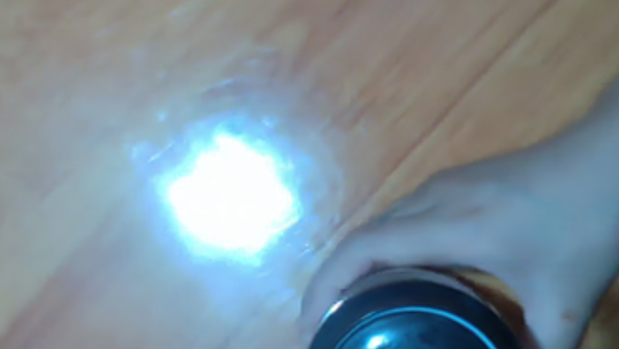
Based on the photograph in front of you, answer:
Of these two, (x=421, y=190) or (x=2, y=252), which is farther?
(x=2, y=252)

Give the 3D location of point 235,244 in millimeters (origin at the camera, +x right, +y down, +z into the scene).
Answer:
(-31, 30, 357)

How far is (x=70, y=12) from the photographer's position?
1.219 feet

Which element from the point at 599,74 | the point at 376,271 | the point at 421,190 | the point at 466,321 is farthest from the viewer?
the point at 599,74

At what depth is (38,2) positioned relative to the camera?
1.224ft

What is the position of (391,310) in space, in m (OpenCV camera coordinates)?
(0.023, 0.038, 0.237)

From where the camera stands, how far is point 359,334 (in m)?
0.236

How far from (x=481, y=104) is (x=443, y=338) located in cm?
14.4

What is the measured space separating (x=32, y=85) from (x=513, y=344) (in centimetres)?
23.9

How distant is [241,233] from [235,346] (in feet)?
0.156

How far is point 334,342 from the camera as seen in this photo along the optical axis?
0.237 metres

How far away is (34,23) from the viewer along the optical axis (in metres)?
0.373

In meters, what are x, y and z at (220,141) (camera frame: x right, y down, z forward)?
(-0.038, -0.014, 0.361)

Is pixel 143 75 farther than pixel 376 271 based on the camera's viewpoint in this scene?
Yes

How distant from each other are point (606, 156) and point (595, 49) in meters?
0.065

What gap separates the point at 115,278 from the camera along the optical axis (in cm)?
36.1

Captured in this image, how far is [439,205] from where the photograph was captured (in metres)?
0.303

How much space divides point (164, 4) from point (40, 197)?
100 millimetres

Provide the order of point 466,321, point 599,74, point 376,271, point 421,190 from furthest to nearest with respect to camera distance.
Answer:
1. point 599,74
2. point 421,190
3. point 376,271
4. point 466,321

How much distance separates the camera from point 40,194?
36.7 centimetres

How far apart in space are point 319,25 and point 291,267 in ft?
0.336

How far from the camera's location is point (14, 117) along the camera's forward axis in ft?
1.215

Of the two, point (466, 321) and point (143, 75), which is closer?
point (466, 321)
